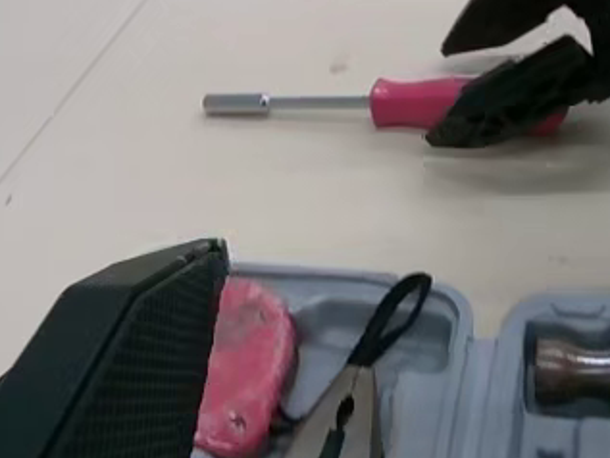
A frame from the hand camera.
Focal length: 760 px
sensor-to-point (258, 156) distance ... 0.334 m
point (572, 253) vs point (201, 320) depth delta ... 0.150 m
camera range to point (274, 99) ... 0.357 m
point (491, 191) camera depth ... 0.279 m
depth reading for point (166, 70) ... 0.414 m
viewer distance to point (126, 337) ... 0.074 m
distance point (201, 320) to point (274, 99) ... 0.270 m
